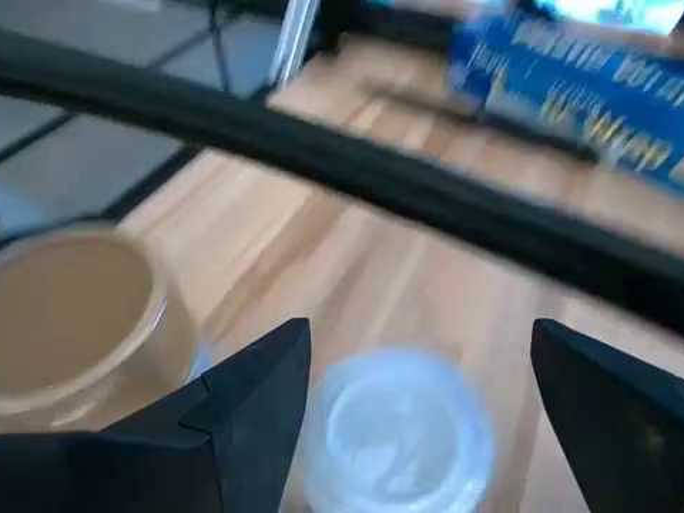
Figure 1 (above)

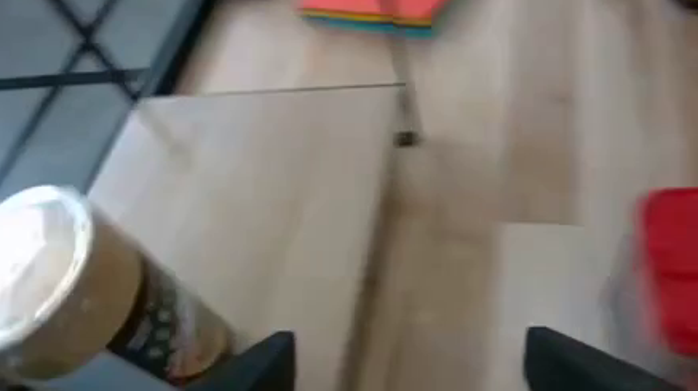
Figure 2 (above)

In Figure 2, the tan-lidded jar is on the left.
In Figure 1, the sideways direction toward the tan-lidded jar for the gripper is left.
